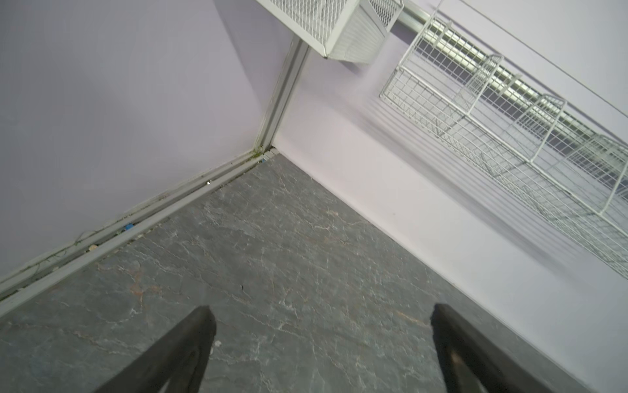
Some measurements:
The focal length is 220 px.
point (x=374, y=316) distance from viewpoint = 0.391 m
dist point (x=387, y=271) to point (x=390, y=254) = 0.056 m
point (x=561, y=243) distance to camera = 0.497 m
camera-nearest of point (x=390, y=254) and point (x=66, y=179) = Point (x=66, y=179)
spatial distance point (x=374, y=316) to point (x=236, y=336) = 0.235 m
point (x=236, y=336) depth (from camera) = 0.273 m
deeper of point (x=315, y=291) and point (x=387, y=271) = Point (x=387, y=271)
